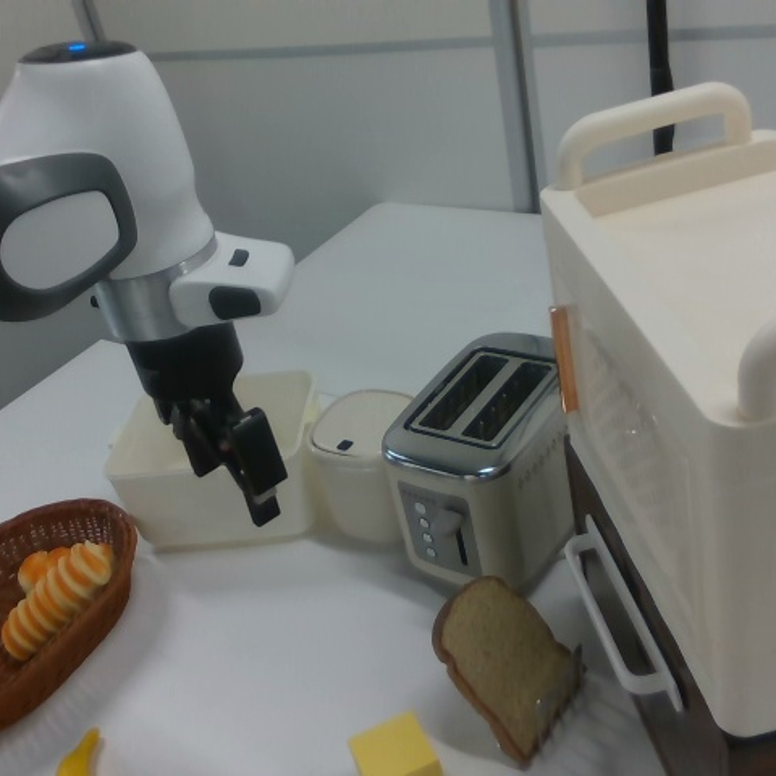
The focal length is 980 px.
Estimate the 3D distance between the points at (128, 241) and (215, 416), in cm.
14.9
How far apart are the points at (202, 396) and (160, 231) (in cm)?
12.3
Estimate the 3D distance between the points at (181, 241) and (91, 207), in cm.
7.5
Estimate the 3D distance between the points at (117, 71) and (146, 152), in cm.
4.7
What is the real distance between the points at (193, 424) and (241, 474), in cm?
4.9
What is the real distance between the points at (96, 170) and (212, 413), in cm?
19.3
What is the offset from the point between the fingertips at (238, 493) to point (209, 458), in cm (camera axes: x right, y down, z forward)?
-2.6, -2.6, 2.6
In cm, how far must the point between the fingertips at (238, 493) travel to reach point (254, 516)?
5.2
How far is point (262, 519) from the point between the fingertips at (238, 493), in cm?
5.3
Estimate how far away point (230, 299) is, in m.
0.62
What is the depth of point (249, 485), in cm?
68.2
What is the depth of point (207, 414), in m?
0.68
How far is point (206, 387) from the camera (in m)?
0.67
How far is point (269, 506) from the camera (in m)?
0.71
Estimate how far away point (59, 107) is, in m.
0.54
